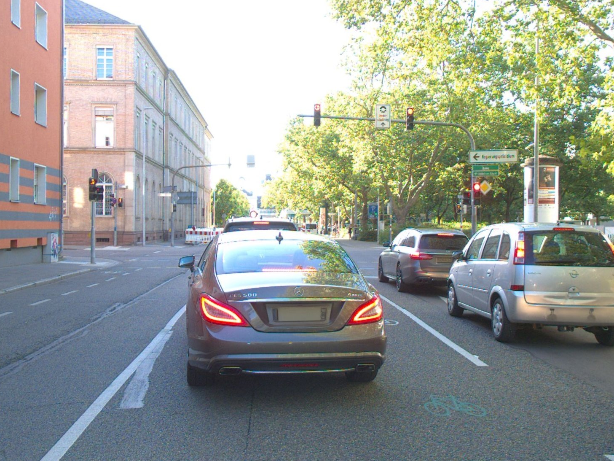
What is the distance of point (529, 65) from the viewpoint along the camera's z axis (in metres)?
21.8

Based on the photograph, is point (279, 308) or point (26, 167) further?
point (26, 167)

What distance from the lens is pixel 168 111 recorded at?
5617 cm

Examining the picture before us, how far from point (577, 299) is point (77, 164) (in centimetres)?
3941

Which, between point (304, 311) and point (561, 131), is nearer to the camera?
point (304, 311)

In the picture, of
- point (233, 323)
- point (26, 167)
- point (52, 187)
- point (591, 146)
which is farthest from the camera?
point (52, 187)

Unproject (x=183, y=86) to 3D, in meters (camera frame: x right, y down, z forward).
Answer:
(-11.34, -12.61, 62.22)

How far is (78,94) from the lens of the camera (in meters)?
43.5

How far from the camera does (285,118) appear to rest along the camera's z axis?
71708 mm

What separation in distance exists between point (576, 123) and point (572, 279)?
4273 cm

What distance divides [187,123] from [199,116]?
9.64 m

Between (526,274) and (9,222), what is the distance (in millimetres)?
17563

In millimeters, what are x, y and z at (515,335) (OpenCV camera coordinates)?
(2826, 1351, 9343)

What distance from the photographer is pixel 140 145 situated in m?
46.3

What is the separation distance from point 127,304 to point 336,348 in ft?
28.0

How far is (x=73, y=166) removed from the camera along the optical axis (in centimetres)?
4358

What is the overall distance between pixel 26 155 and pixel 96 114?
2172 cm

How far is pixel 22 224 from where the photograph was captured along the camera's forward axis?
22699 millimetres

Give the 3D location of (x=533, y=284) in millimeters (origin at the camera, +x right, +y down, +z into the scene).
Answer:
(2983, 679, 9080)

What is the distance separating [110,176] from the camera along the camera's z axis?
144ft

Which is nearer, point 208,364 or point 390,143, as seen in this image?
point 208,364

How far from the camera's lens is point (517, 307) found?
9.11 metres

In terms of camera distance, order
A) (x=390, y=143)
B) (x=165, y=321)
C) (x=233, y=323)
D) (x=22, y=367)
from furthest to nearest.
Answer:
(x=390, y=143), (x=165, y=321), (x=22, y=367), (x=233, y=323)
